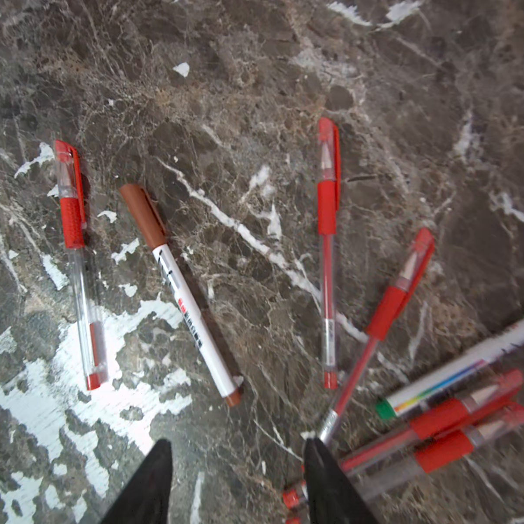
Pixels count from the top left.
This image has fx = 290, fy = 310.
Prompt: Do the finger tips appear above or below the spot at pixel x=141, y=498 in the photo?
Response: above

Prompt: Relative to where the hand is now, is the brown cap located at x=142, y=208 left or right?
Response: left

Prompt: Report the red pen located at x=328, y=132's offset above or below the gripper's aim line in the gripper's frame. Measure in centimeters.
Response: up 7.3

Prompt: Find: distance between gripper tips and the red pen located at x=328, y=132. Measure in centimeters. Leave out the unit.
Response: 16.0

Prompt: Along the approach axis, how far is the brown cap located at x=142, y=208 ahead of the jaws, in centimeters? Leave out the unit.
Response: 11.6

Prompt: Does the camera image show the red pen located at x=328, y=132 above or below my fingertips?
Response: above

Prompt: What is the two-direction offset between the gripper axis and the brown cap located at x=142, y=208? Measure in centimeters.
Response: left 5.6 and up 3.3

